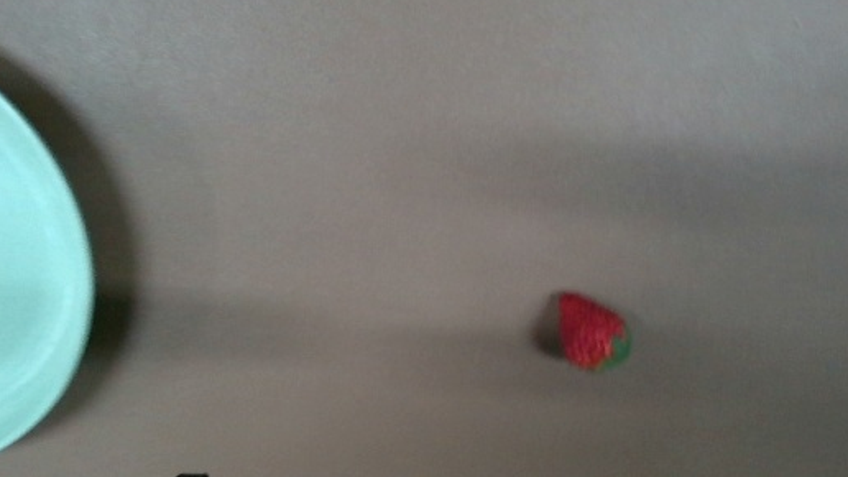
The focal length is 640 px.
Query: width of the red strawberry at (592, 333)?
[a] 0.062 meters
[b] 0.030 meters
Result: [b] 0.030 meters
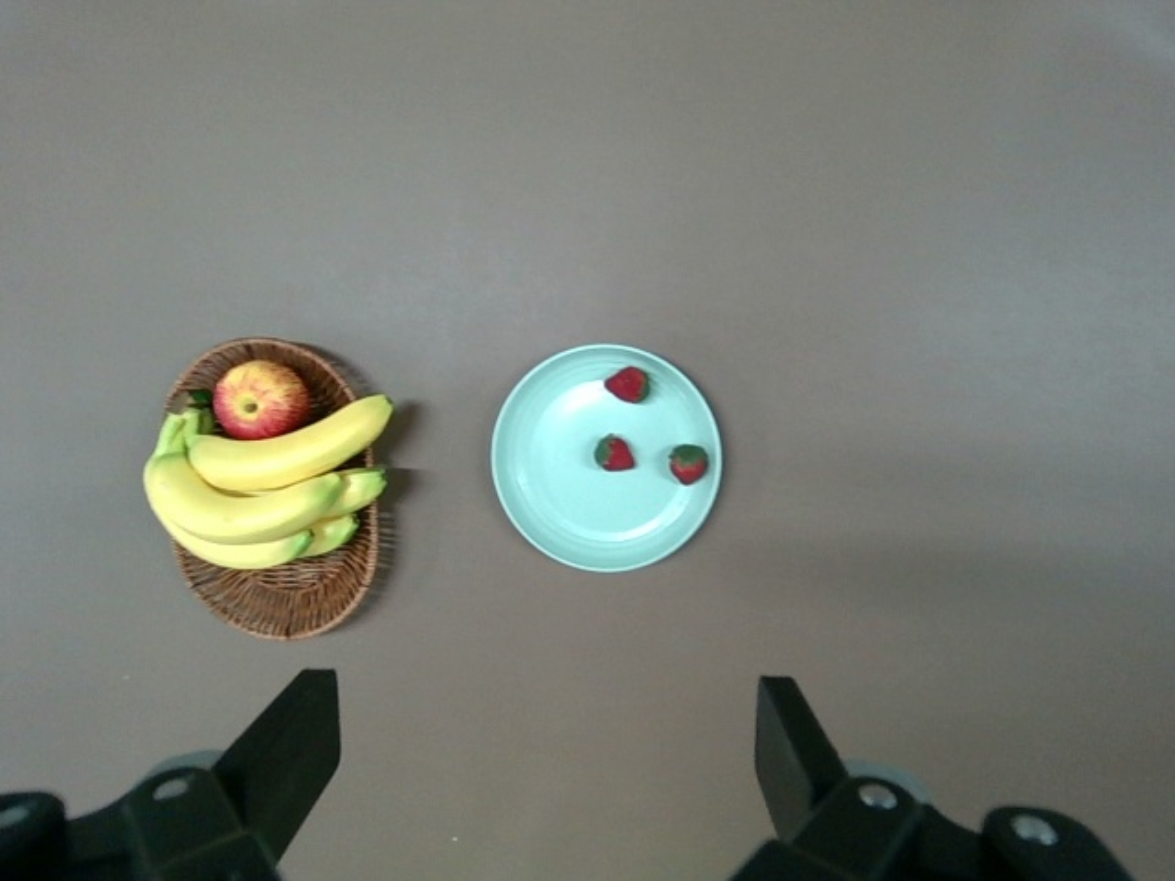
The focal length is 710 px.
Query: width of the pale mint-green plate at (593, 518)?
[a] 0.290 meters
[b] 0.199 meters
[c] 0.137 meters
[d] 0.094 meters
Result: [b] 0.199 meters
